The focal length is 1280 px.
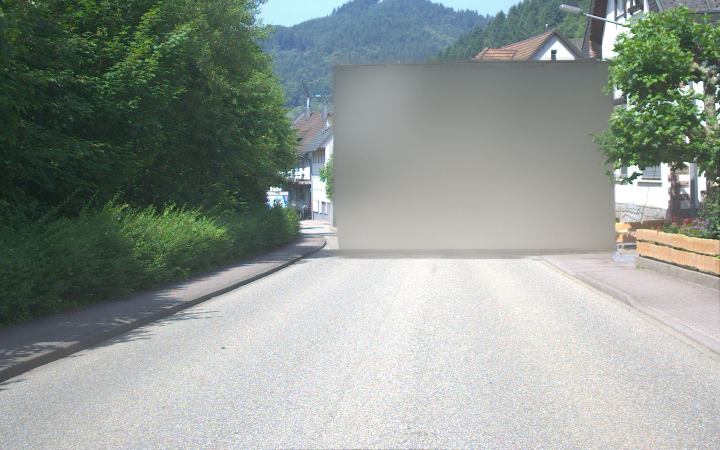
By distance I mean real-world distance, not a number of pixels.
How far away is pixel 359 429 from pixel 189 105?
3105 centimetres

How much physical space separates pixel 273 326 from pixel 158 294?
6.25m

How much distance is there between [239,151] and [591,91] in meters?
43.1

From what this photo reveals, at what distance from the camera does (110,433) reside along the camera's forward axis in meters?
9.17

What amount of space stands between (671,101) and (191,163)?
46.1ft

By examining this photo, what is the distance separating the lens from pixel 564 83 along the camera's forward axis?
7883 centimetres

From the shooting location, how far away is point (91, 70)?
3056cm

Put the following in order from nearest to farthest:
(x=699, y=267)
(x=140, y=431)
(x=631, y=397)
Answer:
(x=140, y=431), (x=631, y=397), (x=699, y=267)

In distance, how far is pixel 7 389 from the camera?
40.1 ft

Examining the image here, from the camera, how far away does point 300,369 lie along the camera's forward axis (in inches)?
489

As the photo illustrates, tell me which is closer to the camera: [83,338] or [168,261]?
[83,338]

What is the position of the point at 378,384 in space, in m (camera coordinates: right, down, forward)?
(0.18, 1.41, 11.11)

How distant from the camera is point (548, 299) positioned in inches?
820

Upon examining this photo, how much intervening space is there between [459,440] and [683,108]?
79.3 feet

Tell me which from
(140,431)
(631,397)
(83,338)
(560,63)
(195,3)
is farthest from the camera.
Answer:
(560,63)

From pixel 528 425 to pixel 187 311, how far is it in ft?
39.8

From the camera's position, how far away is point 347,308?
19.6 meters

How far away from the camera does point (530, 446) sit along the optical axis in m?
8.40

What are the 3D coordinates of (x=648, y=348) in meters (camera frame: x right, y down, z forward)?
(3.19, 1.40, 14.08)

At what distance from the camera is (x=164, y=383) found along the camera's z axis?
1193cm

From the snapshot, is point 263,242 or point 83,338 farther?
point 263,242

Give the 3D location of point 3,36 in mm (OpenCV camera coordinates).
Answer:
(-5282, -2731, 19171)

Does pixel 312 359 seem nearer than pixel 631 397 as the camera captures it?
No
